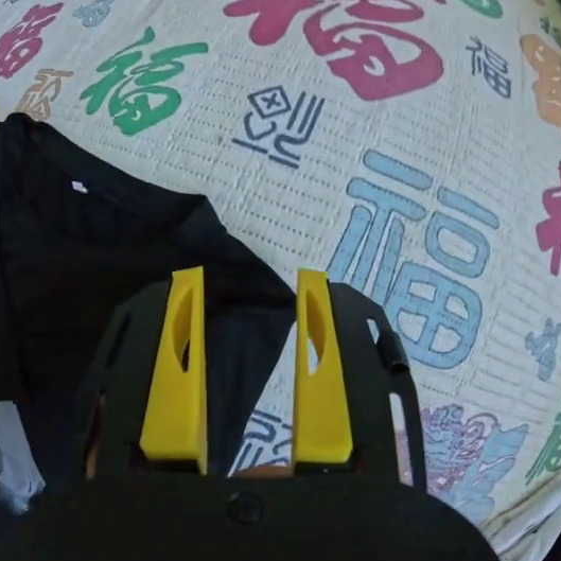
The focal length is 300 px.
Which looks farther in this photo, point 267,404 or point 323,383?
point 267,404

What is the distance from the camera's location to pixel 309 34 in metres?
0.209

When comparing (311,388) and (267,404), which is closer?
(311,388)

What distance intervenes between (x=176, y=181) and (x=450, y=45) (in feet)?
0.977

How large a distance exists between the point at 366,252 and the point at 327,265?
0.030m

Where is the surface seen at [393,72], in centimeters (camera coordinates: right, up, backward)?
(10.1, 17.7, -21.2)

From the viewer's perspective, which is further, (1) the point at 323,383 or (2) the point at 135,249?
(2) the point at 135,249

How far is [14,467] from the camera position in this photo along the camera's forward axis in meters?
0.195

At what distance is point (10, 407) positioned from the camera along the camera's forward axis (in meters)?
0.194

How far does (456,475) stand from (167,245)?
0.310 m

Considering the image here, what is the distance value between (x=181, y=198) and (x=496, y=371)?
288mm

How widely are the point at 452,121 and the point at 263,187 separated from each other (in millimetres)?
176

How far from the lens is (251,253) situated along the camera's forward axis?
0.200m

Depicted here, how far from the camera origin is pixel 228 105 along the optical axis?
204 mm

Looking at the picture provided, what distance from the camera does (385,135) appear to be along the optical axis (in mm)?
209

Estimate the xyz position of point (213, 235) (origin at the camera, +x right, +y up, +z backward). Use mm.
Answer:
(-45, 30, -197)

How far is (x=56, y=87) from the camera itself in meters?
0.203

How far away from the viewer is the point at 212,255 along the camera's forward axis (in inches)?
7.75

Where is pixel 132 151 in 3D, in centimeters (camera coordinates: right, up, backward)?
(-11.4, 10.1, -20.1)

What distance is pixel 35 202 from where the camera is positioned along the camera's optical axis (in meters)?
0.192

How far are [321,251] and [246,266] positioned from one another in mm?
53
